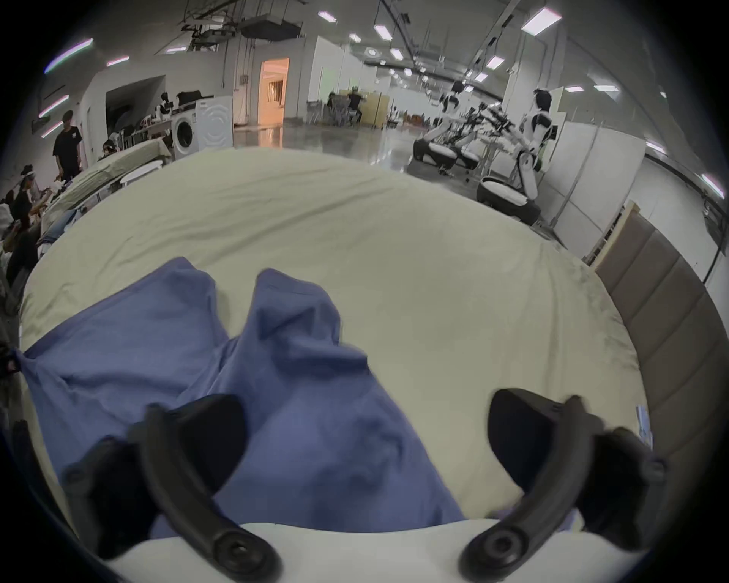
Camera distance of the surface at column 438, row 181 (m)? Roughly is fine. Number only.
2.44
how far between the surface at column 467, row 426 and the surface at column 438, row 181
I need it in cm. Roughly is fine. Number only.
287
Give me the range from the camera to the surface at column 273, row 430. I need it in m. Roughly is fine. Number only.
0.14
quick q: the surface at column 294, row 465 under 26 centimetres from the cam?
yes
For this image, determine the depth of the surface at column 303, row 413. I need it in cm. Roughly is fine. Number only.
16
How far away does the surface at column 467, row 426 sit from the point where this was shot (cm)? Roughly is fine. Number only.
17
